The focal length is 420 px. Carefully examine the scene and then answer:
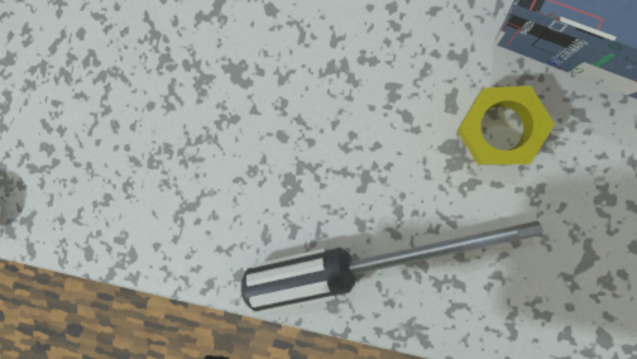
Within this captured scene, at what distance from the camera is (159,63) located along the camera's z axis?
0.745 ft

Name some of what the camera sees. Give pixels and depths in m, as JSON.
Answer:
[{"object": "nut", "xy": [528, 118], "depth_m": 0.176}, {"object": "box", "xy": [627, 20], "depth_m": 0.137}, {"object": "screwdriver", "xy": [339, 269], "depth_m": 0.186}]

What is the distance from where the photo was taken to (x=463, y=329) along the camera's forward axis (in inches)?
7.70

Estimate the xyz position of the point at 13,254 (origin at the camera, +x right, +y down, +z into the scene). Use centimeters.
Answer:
(-17.6, 4.4, 25.0)

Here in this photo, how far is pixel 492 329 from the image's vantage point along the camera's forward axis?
19.3 centimetres

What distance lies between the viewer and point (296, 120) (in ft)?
0.693

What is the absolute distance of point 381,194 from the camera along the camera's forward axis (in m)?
0.203

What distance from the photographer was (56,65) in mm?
241

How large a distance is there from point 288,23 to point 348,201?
0.093 meters

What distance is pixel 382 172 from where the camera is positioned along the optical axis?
20.2cm

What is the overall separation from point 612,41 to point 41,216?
11.21 inches

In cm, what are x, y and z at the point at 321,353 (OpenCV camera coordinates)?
(1.0, 42.8, 103.7)

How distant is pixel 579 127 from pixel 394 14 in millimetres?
97

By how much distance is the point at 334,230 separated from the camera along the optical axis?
208 millimetres
